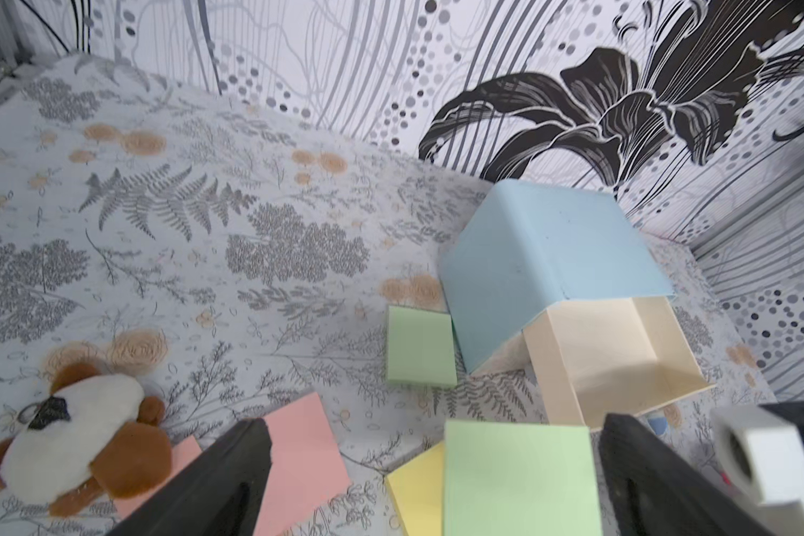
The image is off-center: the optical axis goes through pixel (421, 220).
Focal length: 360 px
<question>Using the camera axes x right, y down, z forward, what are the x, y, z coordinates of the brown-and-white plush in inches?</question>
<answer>(-9.0, 5.0, 9.1)</answer>
